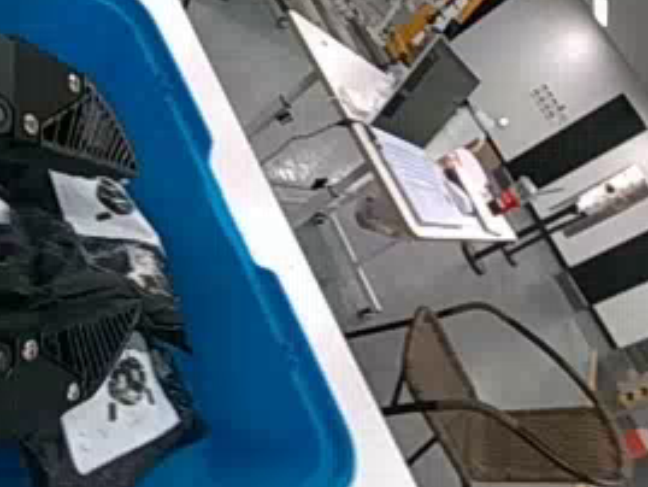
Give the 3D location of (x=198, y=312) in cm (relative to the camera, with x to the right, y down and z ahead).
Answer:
(-7.2, 3.9, 29.9)

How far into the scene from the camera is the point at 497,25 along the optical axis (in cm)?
858.5

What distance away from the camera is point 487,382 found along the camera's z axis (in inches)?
134.12

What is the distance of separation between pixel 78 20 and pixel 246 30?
2.836 m

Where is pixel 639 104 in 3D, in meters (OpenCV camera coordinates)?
(4.896, -2.159, 8.193)

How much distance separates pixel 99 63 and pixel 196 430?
23.5cm

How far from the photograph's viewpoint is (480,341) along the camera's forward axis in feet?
12.271

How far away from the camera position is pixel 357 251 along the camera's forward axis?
255.1 cm

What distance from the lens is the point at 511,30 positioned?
851.9 cm

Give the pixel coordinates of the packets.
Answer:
[22, 249]

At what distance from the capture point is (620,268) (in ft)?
28.705

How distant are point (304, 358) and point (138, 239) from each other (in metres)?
0.108

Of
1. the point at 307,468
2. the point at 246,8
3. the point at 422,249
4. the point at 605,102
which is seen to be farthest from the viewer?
the point at 605,102

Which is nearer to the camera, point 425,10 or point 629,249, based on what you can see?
point 425,10

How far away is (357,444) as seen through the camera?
420mm

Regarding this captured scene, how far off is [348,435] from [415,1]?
19.881 feet

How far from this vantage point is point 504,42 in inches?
338.57

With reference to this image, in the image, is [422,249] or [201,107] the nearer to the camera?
[201,107]
